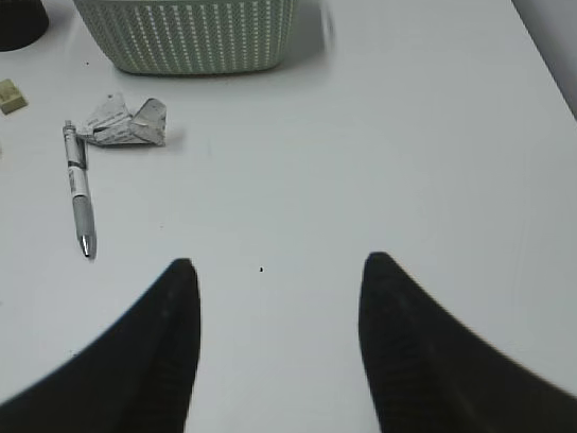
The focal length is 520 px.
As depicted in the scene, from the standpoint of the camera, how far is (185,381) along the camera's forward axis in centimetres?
10.7

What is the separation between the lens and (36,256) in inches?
15.16

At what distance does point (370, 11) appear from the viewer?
21.71 inches

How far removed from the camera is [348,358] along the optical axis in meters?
0.338

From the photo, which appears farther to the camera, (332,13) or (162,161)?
(332,13)

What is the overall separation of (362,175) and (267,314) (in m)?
0.140

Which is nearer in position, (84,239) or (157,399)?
(157,399)

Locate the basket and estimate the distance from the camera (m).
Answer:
(190, 9), 0.421 m

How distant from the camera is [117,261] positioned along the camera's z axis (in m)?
0.380

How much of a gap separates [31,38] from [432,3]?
1.389 feet

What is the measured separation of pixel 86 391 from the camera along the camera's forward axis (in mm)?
71

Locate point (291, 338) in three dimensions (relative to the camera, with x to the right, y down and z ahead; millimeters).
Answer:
(2, 79, 346)

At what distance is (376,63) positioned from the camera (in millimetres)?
501

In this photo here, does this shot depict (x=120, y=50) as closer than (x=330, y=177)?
No

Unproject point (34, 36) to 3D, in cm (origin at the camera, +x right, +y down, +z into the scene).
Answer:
(-26.2, -18.6, 53.0)

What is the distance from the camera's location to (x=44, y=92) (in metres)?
0.487

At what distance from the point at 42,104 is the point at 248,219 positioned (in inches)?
9.29

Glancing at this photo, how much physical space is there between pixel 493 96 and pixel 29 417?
1.572 ft
